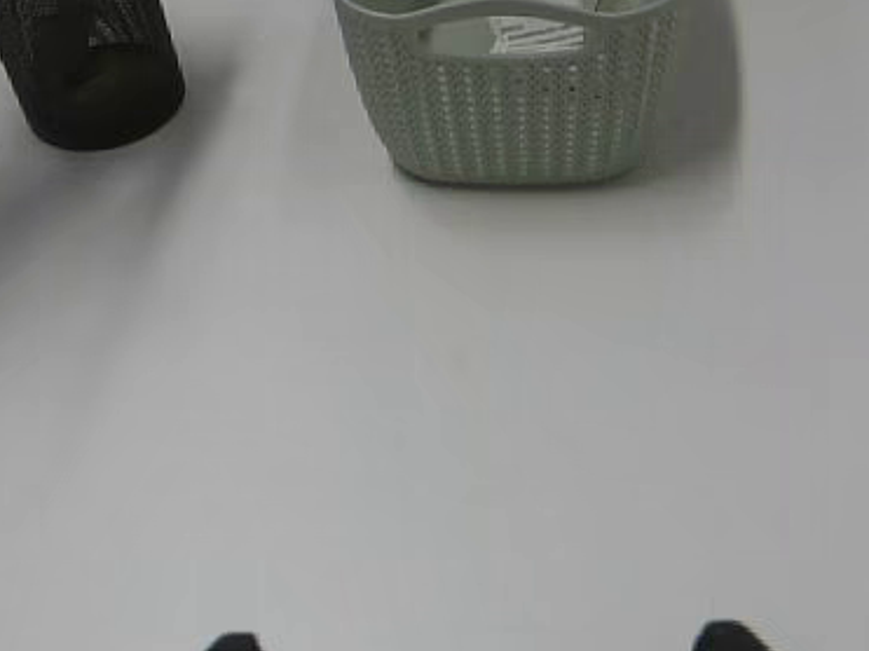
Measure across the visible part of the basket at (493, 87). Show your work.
Physical size ≈ 13.0 cm
Edge pixels: (354, 72), (666, 72)
Size in pixels = 666 - 354 = 312 px
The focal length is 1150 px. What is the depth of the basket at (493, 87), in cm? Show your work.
Depth = focal length · physical size / size in pixels = 1150 · 13.0 / 312 = 47.9 cm
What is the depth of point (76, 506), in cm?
42.6
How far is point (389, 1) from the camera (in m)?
0.546
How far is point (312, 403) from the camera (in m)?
0.451
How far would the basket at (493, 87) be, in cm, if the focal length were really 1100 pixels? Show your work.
Depth = focal length · physical size / size in pixels = 1100 · 13.0 / 312 = 45.8 cm
